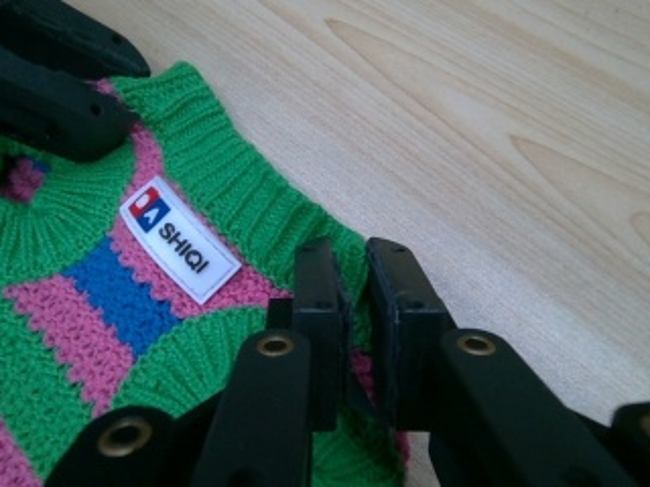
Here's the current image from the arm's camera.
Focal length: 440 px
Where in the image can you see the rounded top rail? I can't tell, because I don't see any rounded top rail.
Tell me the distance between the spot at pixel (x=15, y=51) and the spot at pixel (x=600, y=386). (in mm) 189 millimeters
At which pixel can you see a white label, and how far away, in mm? (x=179, y=240), 98 millimeters
